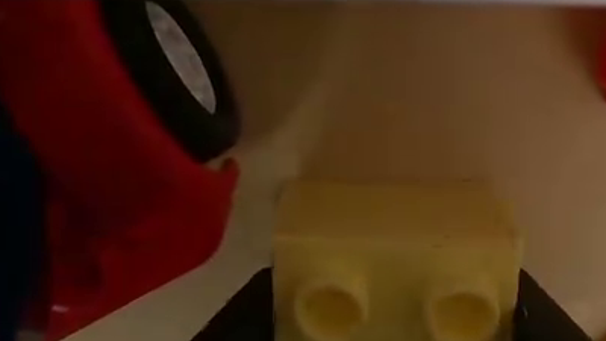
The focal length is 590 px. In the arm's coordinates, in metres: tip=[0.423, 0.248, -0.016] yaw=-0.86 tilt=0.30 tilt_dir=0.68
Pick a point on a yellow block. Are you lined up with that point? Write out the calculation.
Yellow block: at (397, 299)
Spot straight below the gripper: (387, 300)
Gap right in the picture ≈ 0.001 m
Gap up in the picture ≈ 0.009 m
Picture right, in the arm's axes = (cos(yaw), sin(yaw)) = (cos(-0.86), sin(-0.86)) = (0.652, -0.758)
Picture up, in the arm's axes = (-sin(yaw), cos(yaw)) = (0.758, 0.652)
Move = gap right × picture right + gap up × picture up = 0.001 × (0.652, -0.758) + 0.009 × (0.758, 0.652) = (0.007, 0.005) m
Target = tip + move = (0.423, 0.248) + (0.007, 0.005) = (0.430, 0.253) m
Distance to move = √(0.007² + 0.005²) = 0.009 m
Lined up (within 0.02 m)? 0.009 < 0.02, so yes
